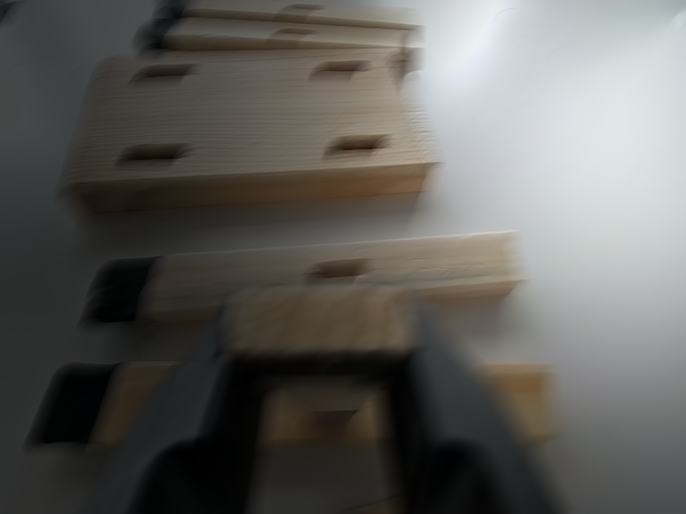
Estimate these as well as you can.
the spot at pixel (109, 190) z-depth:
0.193 m
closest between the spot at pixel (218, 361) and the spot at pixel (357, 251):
the spot at pixel (218, 361)
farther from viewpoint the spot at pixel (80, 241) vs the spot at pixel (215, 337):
the spot at pixel (80, 241)
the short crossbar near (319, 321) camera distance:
0.065 m
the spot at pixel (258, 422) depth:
0.080 m
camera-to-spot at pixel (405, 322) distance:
0.065 m
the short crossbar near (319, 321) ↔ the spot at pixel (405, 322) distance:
0.017 m
